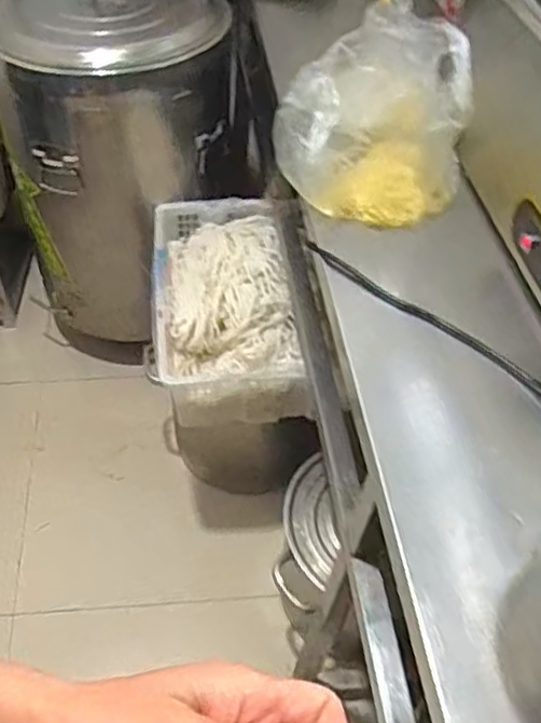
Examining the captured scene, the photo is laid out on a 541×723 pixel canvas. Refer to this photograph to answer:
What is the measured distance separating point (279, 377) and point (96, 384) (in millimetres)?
756

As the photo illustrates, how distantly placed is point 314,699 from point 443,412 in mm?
564

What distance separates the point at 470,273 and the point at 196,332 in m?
0.441

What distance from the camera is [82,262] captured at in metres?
1.475

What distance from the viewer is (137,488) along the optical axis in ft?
4.985

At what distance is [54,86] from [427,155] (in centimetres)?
71.6

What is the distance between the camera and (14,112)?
4.162ft

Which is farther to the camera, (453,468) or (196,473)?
(196,473)

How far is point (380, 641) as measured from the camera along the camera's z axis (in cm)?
70.0

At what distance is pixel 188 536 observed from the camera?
1.483 meters

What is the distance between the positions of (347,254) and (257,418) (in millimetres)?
388

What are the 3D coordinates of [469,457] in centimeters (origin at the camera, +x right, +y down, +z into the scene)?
(22.3, 10.8, 76.7)

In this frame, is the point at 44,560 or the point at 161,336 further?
the point at 44,560

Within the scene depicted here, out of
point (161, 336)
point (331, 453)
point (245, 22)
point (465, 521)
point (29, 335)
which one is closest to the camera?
point (465, 521)

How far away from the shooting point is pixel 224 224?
1.311 metres

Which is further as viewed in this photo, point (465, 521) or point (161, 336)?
point (161, 336)

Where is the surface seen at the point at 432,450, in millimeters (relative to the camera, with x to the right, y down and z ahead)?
(187, 103, 784)

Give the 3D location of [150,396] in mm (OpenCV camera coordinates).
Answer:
(-301, 87, 1616)

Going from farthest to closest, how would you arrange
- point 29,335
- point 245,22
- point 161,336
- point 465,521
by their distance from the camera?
1. point 29,335
2. point 245,22
3. point 161,336
4. point 465,521

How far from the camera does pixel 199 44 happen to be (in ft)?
3.711

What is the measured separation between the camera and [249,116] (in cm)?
171.3

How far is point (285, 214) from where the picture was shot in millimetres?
1167

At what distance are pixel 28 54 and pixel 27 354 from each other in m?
0.800
